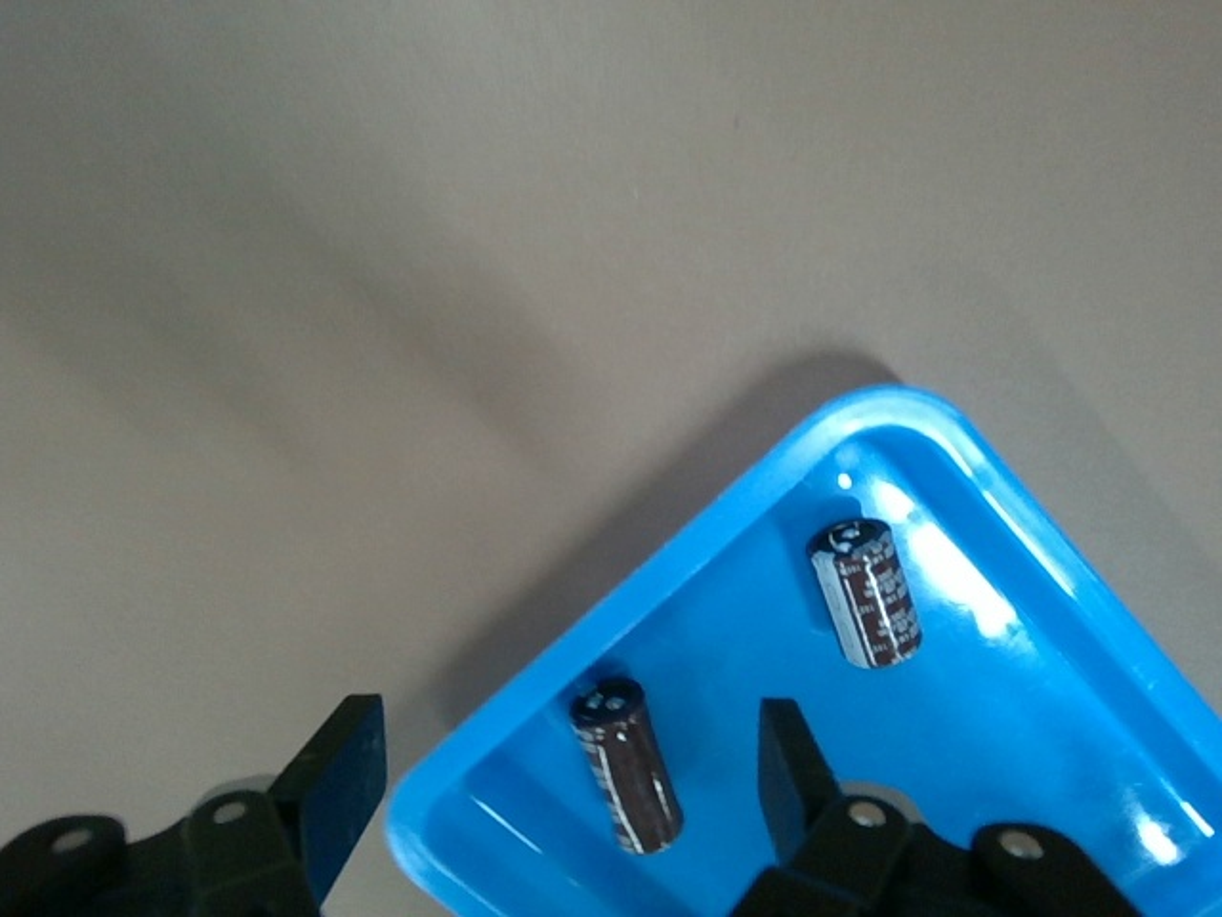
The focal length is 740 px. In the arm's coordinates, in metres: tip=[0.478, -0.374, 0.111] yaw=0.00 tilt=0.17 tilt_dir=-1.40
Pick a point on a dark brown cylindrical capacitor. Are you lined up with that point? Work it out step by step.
Dark brown cylindrical capacitor: at (608, 715)
Spot straight below the gripper: (579, 553)
Error right in the image ~ 0.009 m
Error up in the image ~ -0.052 m
Image right, in the arm's axes = (cos(yaw), sin(yaw)) = (cos(0.00), sin(0.00)) = (1.000, 0.000)
Image up, in the arm's axes = (-sin(yaw), cos(yaw)) = (0.000, 1.000)
Move = error right * image right + error up * image up = 0.009 * (1.000, 0.000) + (-0.052) * (0.000, 1.000) = (0.009, -0.052) m
Goal = tip + move = (0.478, -0.374) + (0.009, -0.052) = (0.487, -0.426) m
Length of the move = sqrt(0.009**2 + (-0.052)**2) = 0.053 m
Lined up (within 0.02 m)? 0.053 >= 0.02, so no
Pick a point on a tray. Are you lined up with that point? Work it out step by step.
Tray: at (1037, 707)
Spot straight below the gripper: (579, 553)
Error right in the image ~ 0.181 m
Error up in the image ~ -0.070 m
Image right, in the arm's axes = (cos(yaw), sin(yaw)) = (cos(0.00), sin(0.00)) = (1.000, 0.000)
Image up, in the arm's axes = (-sin(yaw), cos(yaw)) = (0.000, 1.000)
Move = error right * image right + error up * image up = 0.181 * (1.000, 0.000) + (-0.070) * (0.000, 1.000) = (0.181, -0.070) m
Goal = tip + move = (0.478, -0.374) + (0.181, -0.070) = (0.659, -0.444) m
Length of the move = sqrt(0.181**2 + (-0.070)**2) = 0.194 m
Lined up (within 0.02 m)? 0.194 >= 0.02, so no
